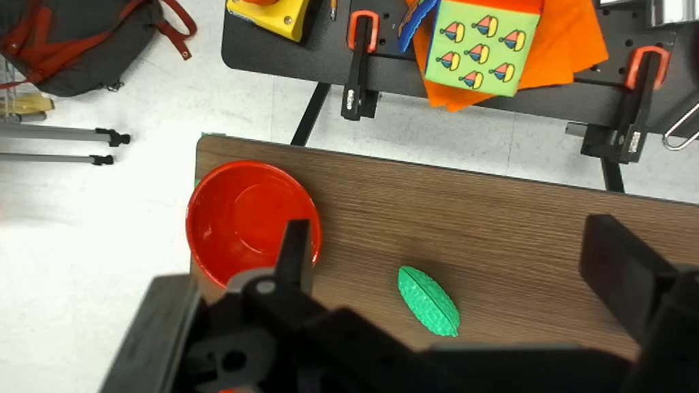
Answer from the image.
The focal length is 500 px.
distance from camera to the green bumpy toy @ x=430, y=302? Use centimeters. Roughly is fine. About 55 centimeters.
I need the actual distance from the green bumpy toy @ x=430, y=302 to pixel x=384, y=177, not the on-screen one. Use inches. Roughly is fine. 6 inches
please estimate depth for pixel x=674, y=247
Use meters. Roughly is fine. Maybe 0.52 meters.
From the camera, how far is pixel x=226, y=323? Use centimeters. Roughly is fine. 11 centimeters.
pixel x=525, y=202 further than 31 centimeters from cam Yes.
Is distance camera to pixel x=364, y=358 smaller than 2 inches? No.
